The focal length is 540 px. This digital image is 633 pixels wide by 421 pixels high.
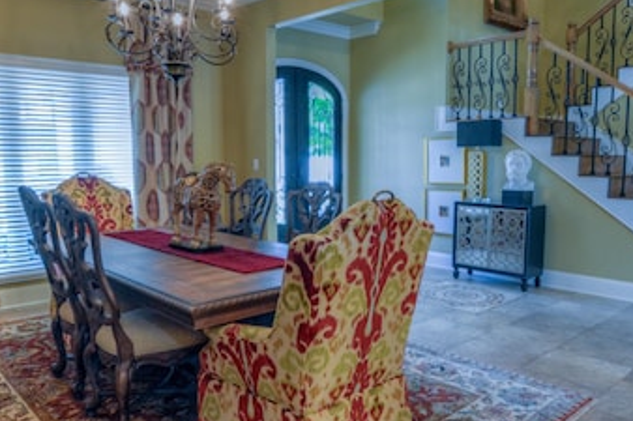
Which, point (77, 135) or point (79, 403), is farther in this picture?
point (77, 135)

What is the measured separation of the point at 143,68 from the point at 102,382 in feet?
10.3

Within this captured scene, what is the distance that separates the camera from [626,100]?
19.2ft

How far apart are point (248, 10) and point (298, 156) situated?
2.03 m

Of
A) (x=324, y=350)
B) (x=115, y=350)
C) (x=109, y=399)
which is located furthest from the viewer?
(x=109, y=399)

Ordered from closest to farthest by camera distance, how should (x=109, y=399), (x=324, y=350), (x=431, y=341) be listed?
(x=324, y=350) → (x=109, y=399) → (x=431, y=341)

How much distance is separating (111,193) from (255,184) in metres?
1.09

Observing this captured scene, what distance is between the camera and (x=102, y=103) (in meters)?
5.16

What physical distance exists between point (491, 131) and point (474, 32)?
1.59 meters

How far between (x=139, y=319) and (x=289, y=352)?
1.18 m

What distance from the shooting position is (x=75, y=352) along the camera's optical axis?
9.35 ft

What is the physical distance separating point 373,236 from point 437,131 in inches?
189

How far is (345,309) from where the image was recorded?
1.83 meters

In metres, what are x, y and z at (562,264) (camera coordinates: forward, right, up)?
(5.42, 2.48, -0.54)

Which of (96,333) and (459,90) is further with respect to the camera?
(459,90)

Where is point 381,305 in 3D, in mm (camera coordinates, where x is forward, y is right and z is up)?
(1980, 237, -348)

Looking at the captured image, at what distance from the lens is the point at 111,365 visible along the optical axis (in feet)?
8.21

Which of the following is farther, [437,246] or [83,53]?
[437,246]

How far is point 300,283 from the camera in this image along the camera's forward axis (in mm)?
1743

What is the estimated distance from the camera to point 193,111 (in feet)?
18.8

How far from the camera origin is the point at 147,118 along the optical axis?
5257 mm

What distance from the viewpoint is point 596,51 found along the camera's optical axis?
21.2ft

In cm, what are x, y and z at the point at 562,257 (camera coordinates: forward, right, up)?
(543, 248, -47)
